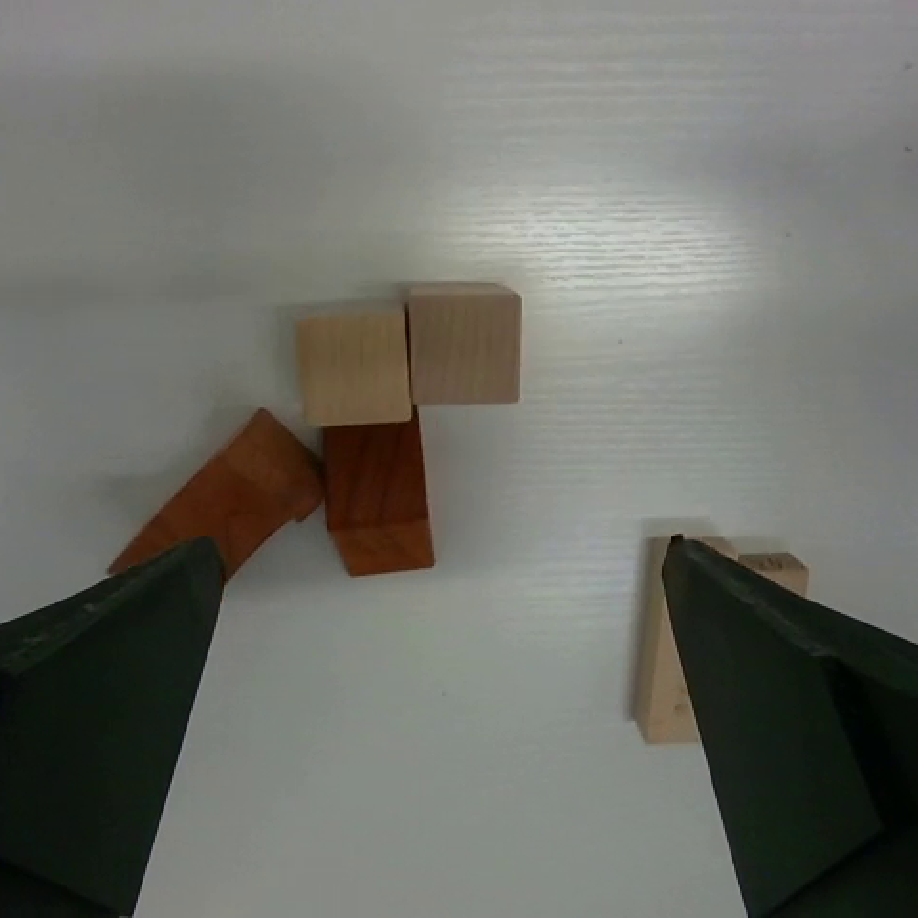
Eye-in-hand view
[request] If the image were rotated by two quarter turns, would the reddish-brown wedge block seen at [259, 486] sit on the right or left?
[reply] right
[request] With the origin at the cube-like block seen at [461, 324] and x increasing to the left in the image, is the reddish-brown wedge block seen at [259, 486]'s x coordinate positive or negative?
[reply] positive
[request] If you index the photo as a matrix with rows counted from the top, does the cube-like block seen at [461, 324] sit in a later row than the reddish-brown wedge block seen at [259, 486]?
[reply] no
